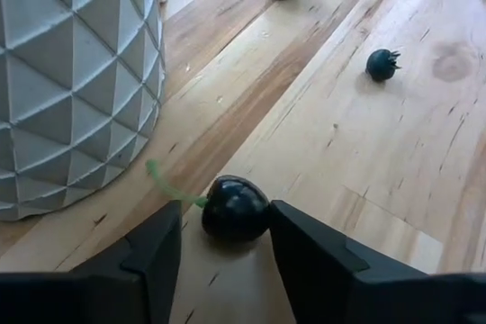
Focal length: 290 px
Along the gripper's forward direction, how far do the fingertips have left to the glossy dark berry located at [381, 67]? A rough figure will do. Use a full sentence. Ignoring sideways offset, the glossy dark berry located at [381, 67] is ahead of the fingertips along the tool axis by 6 centimetres.
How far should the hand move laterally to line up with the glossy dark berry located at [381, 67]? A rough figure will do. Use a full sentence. The TCP must translate sideways to align with the glossy dark berry located at [381, 67], by 8 centimetres right.
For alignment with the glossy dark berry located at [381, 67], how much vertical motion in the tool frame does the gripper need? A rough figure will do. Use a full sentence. The up/down offset of the glossy dark berry located at [381, 67] from the tool axis, in the end effector's frame, is 5 centimetres up.
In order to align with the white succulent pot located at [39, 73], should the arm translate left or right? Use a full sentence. In this image, the white succulent pot located at [39, 73] sits on the gripper's left.
